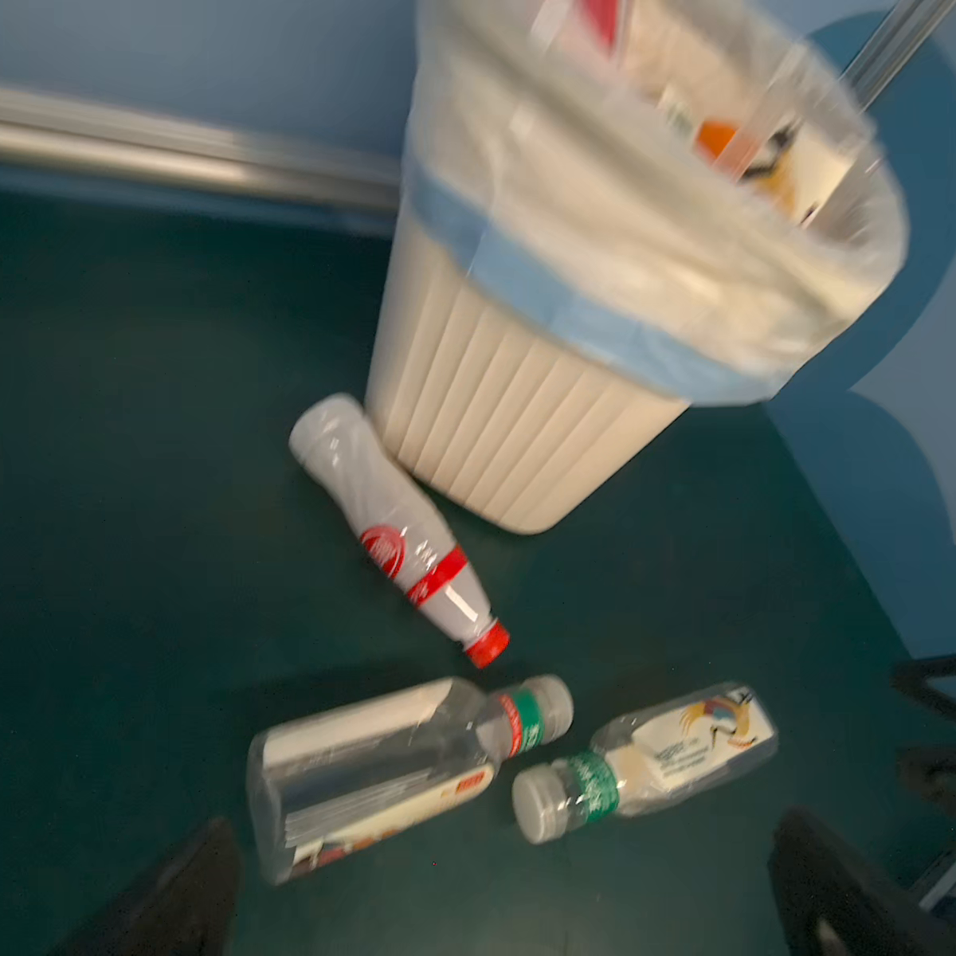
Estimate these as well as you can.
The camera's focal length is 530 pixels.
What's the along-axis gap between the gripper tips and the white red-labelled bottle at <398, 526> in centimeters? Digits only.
26.6
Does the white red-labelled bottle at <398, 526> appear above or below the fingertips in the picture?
above
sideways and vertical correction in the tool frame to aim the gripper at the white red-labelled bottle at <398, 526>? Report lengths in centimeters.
left by 6.9, then down by 8.2
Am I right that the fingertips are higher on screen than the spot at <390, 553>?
no
